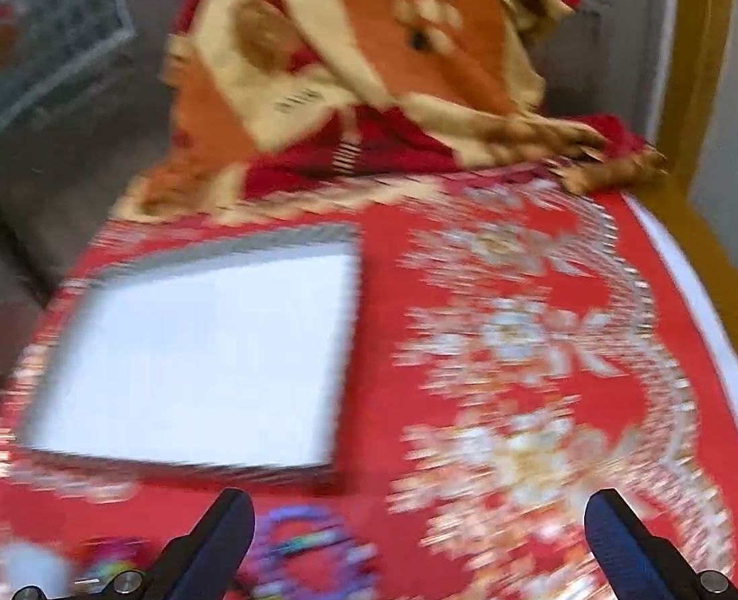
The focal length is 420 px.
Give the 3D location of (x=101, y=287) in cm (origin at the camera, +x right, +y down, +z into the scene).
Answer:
(-32.5, -3.1, 43.2)

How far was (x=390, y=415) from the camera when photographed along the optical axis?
27.1cm

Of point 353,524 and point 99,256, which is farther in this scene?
point 99,256

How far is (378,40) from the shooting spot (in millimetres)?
495

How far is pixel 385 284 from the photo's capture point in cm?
36.3

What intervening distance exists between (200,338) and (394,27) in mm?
473

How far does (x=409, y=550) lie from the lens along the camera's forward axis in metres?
0.20

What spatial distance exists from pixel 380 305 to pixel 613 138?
395 millimetres

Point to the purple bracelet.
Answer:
(309, 567)

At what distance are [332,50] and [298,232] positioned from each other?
30.0 cm

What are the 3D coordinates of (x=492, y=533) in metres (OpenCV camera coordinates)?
(0.069, 0.132, 0.203)

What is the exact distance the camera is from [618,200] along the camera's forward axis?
0.42m

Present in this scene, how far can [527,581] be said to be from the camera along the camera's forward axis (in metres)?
0.18

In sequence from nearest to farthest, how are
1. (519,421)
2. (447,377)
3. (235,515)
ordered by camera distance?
(235,515)
(519,421)
(447,377)

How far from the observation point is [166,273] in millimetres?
421

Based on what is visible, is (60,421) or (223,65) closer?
(60,421)

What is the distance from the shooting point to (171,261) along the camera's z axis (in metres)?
0.41

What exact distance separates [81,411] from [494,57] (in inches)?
25.99
